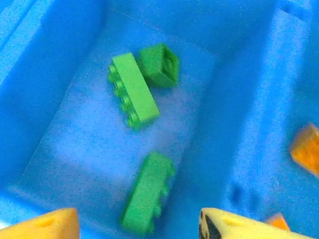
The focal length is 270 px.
- Please say if the glossy blue bin located at (248, 91) is on the left or right of the tool. Use a full sentence.
- To grasp the glossy blue bin located at (248, 91), the jaws have to slide right.
- Give the along-axis distance from the fingertip plane to the glossy blue bin located at (248, 91). (Unit: m) Use a full sentence.
- In the pointing direction, the distance still to close between the jaws and the glossy blue bin located at (248, 91) is 0.094 metres.
- Along the tool's up/down axis, how far is the glossy blue bin located at (248, 91) from the gripper's pointing line, in m? Use a full sentence.
- Viewed through the wrist-mounted camera, the glossy blue bin located at (248, 91) is displaced vertically from the gripper's boresight by 0.013 metres up.
